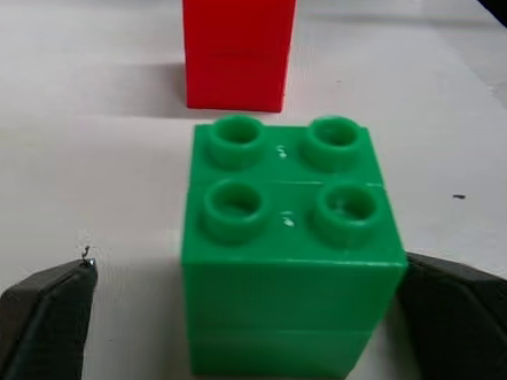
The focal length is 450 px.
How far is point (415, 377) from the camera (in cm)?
8.9
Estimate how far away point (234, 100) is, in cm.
14.4
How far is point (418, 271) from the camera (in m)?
0.09
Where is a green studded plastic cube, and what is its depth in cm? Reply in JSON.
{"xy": [296, 262], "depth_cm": 6.5}
